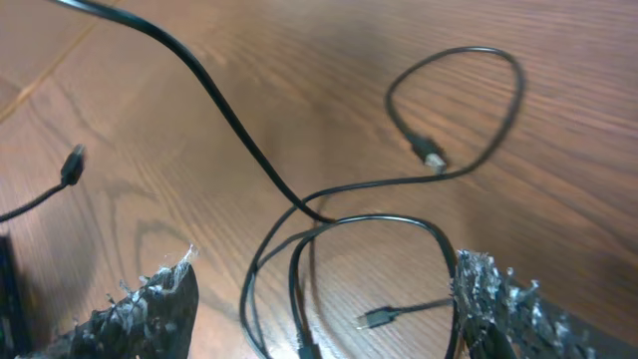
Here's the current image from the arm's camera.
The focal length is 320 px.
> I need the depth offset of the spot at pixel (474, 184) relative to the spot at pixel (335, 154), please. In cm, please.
-6.1
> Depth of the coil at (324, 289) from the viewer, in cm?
24.6
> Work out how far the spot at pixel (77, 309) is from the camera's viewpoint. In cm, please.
34.8
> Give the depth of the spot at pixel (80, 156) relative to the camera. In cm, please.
48.6
